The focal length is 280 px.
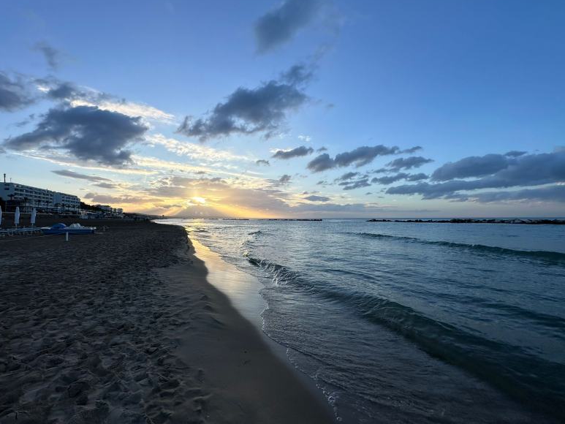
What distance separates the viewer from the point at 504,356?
643cm

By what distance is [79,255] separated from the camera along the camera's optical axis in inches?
676

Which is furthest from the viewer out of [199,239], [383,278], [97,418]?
[199,239]

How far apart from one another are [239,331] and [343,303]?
4.54 metres

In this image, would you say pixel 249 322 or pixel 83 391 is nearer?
pixel 83 391

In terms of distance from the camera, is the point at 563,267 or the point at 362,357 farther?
the point at 563,267

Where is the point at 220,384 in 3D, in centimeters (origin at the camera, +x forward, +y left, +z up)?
(480, 103, -286)

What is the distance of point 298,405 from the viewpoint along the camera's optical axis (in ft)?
14.7

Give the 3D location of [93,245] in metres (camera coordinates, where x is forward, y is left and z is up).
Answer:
(22.50, 14.83, -2.70)

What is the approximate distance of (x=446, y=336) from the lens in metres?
7.43

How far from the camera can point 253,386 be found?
4893 mm

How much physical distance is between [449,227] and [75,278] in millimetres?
85780

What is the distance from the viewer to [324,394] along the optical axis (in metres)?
4.86

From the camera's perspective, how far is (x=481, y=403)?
4.79m

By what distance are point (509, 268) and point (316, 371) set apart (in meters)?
17.6

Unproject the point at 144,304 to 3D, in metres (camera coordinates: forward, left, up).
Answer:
(8.53, 4.09, -2.75)

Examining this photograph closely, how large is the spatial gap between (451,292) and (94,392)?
1239cm

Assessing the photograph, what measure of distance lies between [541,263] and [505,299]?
1247 centimetres

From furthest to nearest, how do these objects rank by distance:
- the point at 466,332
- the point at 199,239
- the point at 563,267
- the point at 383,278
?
the point at 199,239
the point at 563,267
the point at 383,278
the point at 466,332

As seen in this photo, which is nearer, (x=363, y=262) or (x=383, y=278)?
(x=383, y=278)

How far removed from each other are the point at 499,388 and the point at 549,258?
22.6m

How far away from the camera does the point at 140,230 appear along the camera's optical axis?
165 feet

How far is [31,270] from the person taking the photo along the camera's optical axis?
12.2 meters
